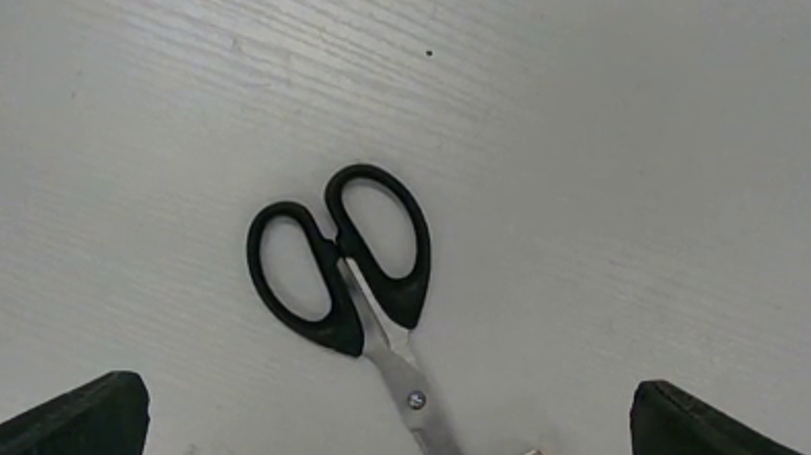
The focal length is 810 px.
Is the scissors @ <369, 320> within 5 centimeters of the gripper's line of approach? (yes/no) no
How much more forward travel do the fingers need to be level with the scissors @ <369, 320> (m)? around 0.10 meters
